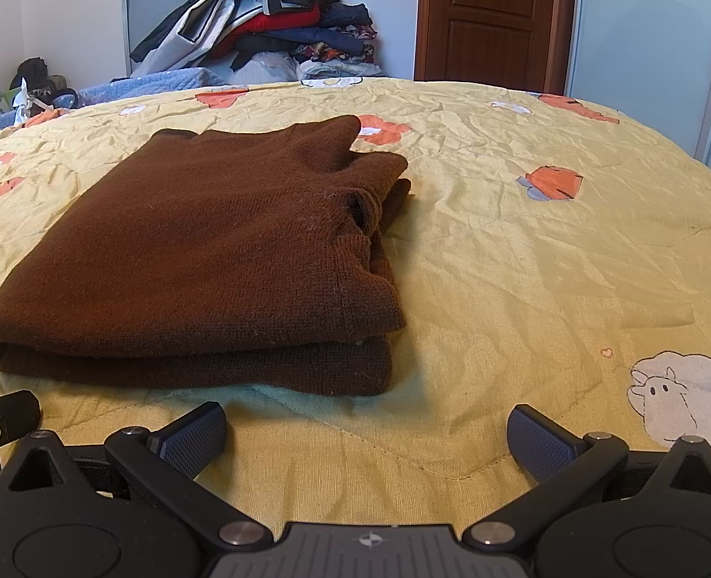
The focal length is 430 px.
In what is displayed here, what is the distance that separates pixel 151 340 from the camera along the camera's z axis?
0.148 meters

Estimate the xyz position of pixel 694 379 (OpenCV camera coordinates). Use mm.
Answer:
(162, 41, 153)

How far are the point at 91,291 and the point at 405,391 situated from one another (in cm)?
14.4

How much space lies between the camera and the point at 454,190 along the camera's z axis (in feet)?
0.987

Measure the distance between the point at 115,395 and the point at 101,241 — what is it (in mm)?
80

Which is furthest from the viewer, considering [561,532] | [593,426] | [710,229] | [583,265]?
[710,229]

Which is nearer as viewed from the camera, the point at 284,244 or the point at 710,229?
the point at 284,244

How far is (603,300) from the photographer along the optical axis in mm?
203

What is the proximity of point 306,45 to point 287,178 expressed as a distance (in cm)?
194.4

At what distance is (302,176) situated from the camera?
0.718ft

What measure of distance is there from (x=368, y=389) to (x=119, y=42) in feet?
9.396

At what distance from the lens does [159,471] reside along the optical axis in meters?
0.070

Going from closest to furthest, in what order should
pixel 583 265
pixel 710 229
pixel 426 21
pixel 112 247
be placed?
pixel 112 247 < pixel 583 265 < pixel 710 229 < pixel 426 21

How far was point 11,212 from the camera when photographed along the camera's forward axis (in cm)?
30.2

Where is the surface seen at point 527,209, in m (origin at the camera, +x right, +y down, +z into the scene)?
(0.121, -0.057, 0.283)

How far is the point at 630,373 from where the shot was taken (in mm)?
162

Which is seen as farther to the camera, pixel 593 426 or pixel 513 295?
pixel 513 295

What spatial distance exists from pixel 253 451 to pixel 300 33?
2057mm

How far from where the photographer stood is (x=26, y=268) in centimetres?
17.8

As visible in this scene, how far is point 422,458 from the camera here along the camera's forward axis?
0.451 ft

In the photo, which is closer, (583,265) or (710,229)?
(583,265)

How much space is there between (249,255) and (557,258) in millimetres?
175

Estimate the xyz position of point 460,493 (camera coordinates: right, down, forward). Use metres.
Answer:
(0.034, 0.067, 0.126)
